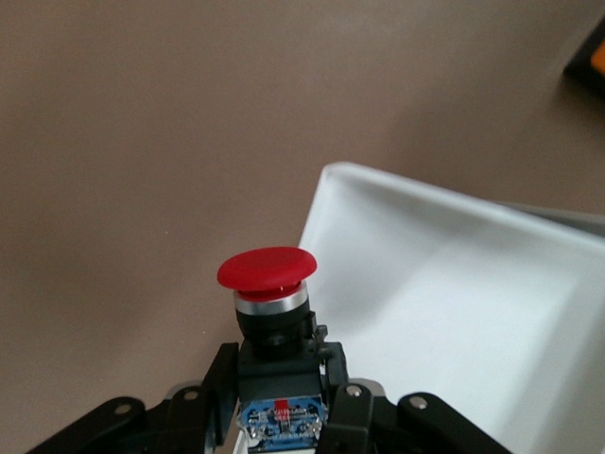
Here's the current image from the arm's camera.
Could you estimate how far the white drawer tray near (444,285) is from the camera in centimeters?
Answer: 27.3
What's the distance to the red-capped button near (267,285) from the camera position in centimeters?
Answer: 14.0
Depth estimate for the spot at (173,108), please. In centimeters, please.
Answer: 33.5
Estimate the distance between the camera and the spot at (228,56). In centimeters, please.
Answer: 32.6
How far back from the lens is the spot at (5,198) in centimeters?
Answer: 35.3
The spot at (262,389) nearer to the lens than the spot at (216,21)? Reply YES or NO.
Answer: YES.
Tell me the distance between the spot at (5,198) and the white drawer tray near (444,285). In centimeters, please.
Answer: 41.1
What depth does the camera see the spot at (366,131) at in centimeters?
Answer: 33.6
